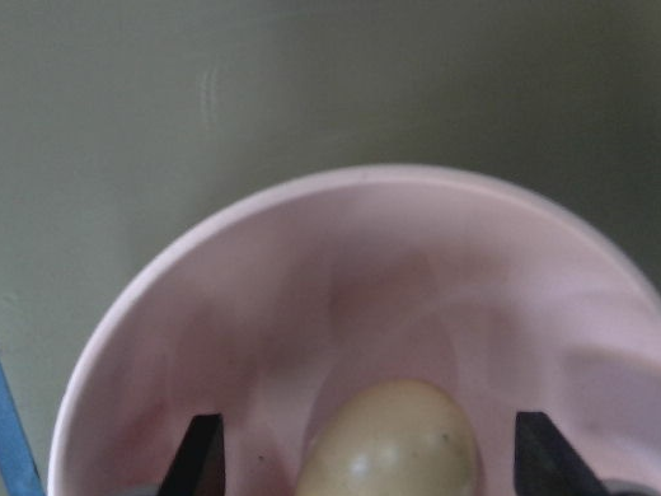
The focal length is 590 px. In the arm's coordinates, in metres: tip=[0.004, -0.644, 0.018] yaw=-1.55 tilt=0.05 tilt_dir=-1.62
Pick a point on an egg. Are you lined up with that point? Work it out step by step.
Egg: at (389, 466)
Spot straight below the gripper: (366, 437)
Error right in the picture ≈ 0.003 m
Error up in the picture ≈ 0.001 m
Picture right, in the arm's axes = (cos(yaw), sin(yaw)) = (cos(-1.55), sin(-1.55)) = (0.021, -1.000)
Picture up, in the arm's axes = (-sin(yaw), cos(yaw)) = (1.000, 0.021)
Move = error right × picture right + error up × picture up = 0.003 × (0.021, -1.000) + 0.001 × (1.000, 0.021) = (0.001, -0.003) m
Target = tip + move = (0.004, -0.644) + (0.001, -0.003) = (0.005, -0.647) m
Distance to move = √(0.001² + (-0.003)²) = 0.003 m
Lined up (within 0.02 m)? 0.003 < 0.02, so yes
